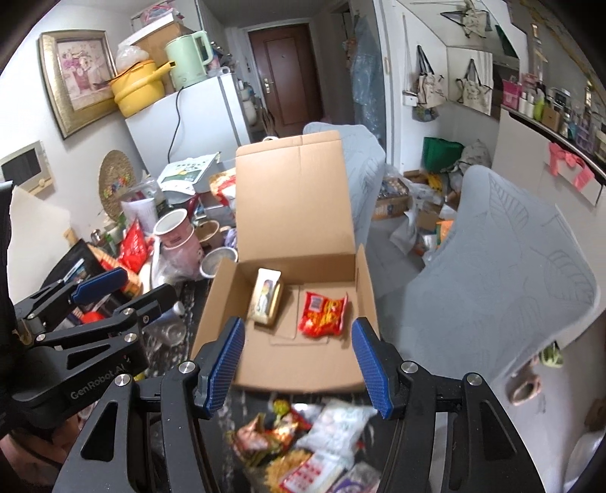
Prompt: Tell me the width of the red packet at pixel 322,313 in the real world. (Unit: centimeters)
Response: about 7.6 centimeters

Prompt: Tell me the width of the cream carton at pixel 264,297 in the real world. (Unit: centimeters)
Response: about 5.3 centimeters

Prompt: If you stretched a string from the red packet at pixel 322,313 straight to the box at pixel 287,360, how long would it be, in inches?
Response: about 4.2 inches

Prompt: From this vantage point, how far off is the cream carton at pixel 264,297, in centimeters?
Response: about 42.5 centimeters

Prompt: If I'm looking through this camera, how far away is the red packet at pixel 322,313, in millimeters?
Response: about 421 millimeters

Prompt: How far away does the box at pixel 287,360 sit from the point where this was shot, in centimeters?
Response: about 38.8 centimeters

